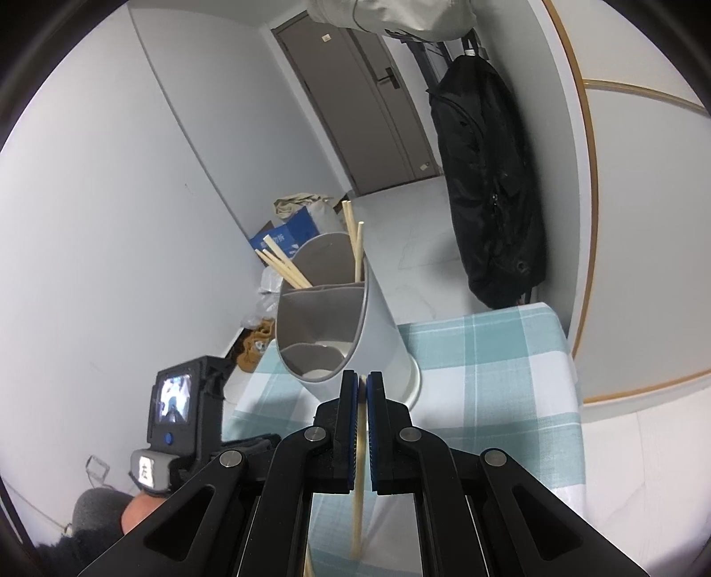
### What's the distance to pixel (408,277) from the camera position? I need it in metres. Digits only.
1.19

### What's the distance to pixel (277,153) from the camera position? I need it in metres. Digits only.
1.64

### What's the distance to pixel (392,114) from the camera position? I need it in metres. Digits only.
1.89

### What's the distance to pixel (473,124) from the camera position? I need it in metres. Digits only.
0.28

### What's the distance to pixel (434,243) from the camera position? I need it in metres. Digits only.
1.32

